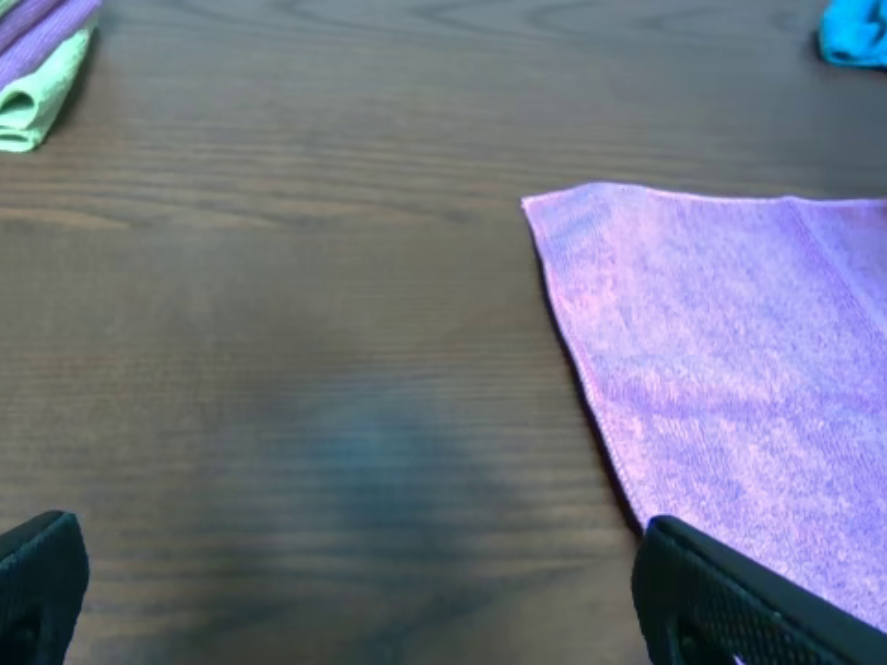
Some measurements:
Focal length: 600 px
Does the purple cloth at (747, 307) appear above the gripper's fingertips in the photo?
yep
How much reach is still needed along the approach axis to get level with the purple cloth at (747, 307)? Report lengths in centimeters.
roughly 21.0 cm
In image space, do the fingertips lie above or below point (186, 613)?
above
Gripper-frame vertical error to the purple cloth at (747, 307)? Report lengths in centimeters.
5.0 cm down
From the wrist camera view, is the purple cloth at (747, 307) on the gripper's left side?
nope
